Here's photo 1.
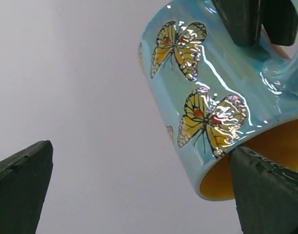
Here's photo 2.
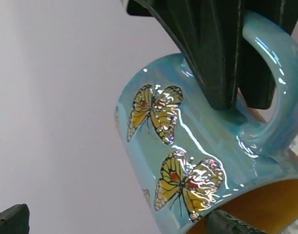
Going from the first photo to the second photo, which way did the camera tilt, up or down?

up

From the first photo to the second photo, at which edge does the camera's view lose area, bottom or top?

bottom

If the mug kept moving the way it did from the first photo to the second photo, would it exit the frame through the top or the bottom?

the bottom

